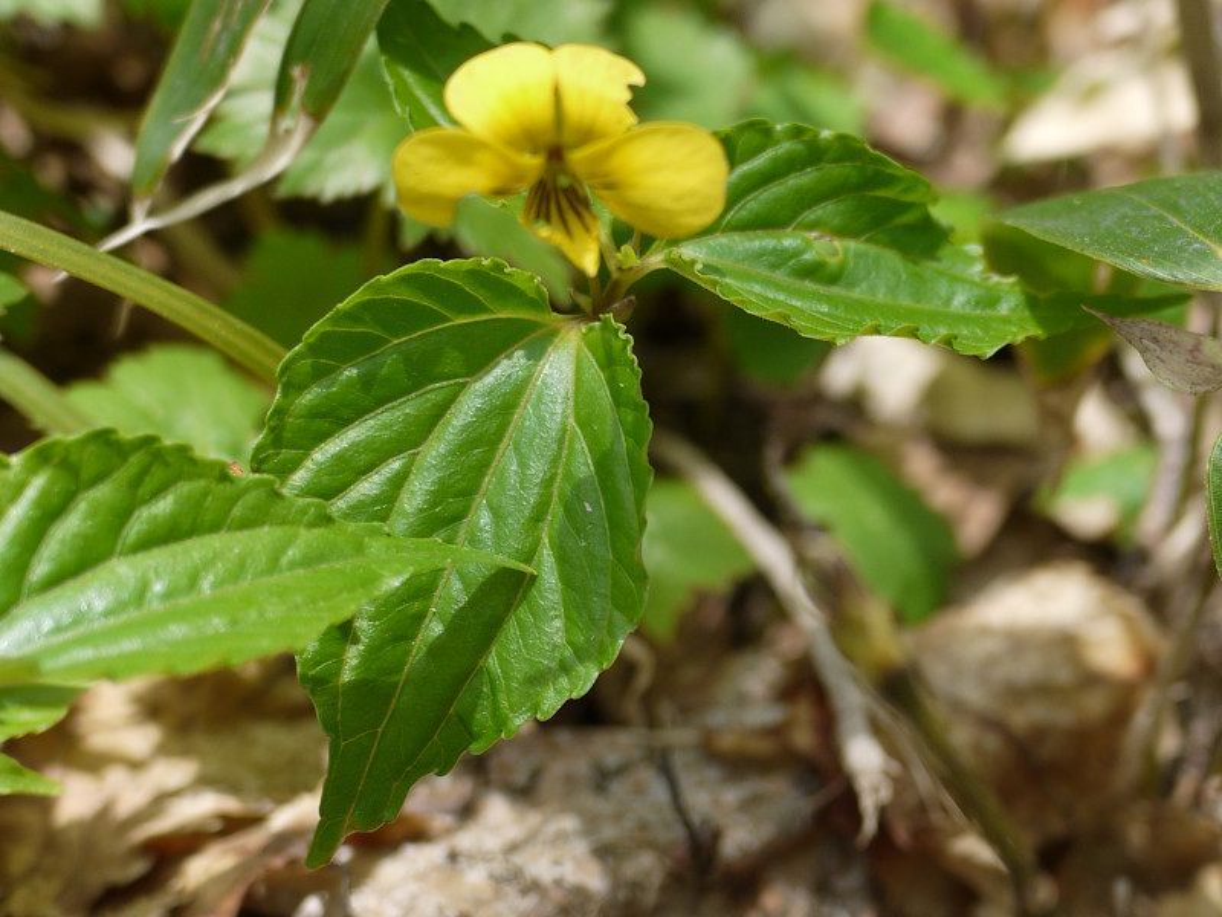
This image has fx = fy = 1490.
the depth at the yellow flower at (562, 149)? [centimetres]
around 9 cm
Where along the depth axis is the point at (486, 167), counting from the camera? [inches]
around 4 in
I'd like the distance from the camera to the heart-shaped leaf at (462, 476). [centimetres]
around 9 cm
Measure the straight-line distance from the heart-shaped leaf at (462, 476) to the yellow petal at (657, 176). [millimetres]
around 22 mm
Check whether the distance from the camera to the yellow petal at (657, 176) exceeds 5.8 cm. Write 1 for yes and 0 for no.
1
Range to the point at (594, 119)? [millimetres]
around 90 mm
